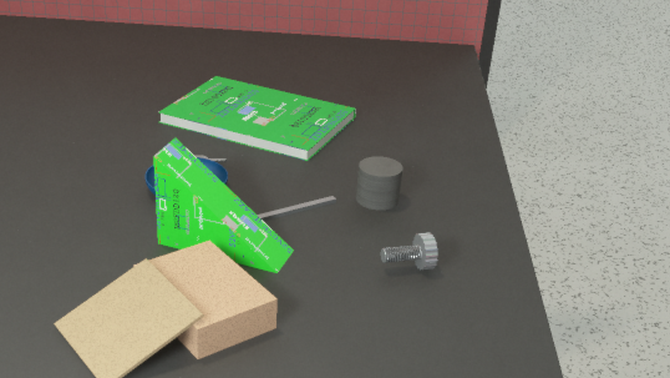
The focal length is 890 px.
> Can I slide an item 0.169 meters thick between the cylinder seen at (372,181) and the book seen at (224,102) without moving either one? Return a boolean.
False
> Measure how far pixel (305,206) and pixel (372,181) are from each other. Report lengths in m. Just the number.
0.082
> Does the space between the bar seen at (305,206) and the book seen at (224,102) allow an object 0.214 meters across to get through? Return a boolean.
False
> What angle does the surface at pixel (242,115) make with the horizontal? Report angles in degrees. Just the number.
0
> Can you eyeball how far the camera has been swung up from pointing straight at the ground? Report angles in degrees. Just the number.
62
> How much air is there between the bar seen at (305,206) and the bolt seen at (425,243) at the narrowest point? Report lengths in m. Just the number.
0.138
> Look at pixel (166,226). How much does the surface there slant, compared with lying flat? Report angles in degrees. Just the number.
90
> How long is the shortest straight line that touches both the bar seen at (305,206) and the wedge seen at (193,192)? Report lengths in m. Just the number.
0.014
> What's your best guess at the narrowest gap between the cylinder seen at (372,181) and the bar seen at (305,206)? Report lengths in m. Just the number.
0.025
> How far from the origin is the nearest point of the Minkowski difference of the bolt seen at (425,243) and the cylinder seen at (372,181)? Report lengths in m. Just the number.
0.102
